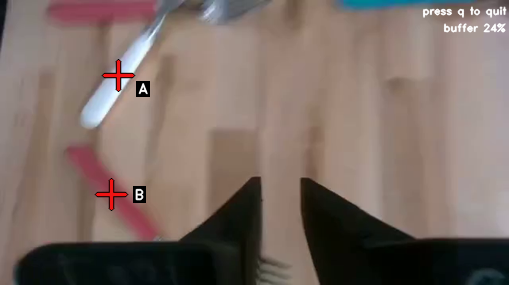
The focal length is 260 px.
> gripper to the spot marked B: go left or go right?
left
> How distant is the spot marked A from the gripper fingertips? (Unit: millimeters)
173 millimeters
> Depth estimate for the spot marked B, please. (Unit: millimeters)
199 millimeters
